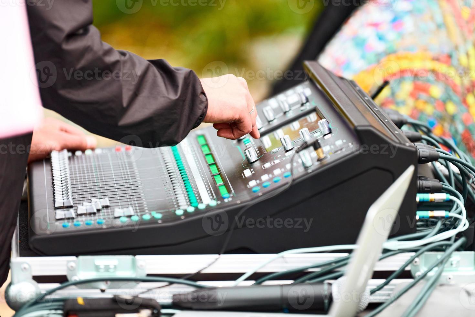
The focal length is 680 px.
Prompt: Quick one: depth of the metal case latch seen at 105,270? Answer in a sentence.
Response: The metal case latch seen at 105,270 appears at a camera distance of 89 cm.

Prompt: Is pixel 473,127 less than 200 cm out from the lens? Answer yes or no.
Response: Yes.

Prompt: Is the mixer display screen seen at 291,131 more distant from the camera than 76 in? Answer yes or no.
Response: No.

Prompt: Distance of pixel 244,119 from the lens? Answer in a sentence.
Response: Relative to the camera, pixel 244,119 sits at a depth of 96 cm.

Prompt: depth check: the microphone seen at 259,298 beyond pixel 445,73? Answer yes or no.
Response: No.

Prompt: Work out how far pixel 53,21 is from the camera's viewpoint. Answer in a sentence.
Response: From where the picture was taken, pixel 53,21 is about 82 cm away.

